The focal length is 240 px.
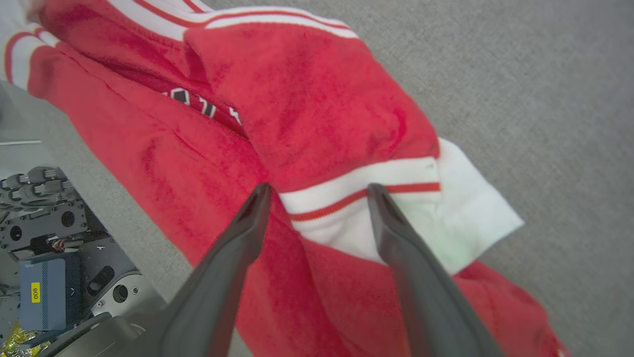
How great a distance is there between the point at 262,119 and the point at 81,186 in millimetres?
146

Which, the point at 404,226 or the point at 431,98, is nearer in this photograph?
the point at 404,226

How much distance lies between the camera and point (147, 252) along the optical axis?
0.480 feet

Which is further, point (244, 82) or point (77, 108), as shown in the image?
point (77, 108)

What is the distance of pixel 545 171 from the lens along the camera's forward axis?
129 millimetres

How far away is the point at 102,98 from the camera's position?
0.419 ft

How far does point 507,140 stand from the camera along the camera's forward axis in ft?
0.431

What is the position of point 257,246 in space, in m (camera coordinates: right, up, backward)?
(-0.021, -0.025, -0.086)

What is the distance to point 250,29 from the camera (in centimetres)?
10.0

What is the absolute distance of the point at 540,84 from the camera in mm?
133

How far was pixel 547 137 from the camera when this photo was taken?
0.428 ft

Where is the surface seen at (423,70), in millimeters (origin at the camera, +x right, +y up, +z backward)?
(61, 60, -136)

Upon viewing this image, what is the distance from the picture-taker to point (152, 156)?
126 mm

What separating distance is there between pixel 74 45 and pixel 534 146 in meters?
0.274

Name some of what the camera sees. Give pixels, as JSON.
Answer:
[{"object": "white sleeve", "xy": [446, 218]}]

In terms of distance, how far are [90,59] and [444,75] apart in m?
0.207

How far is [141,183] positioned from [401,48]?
16.1 centimetres
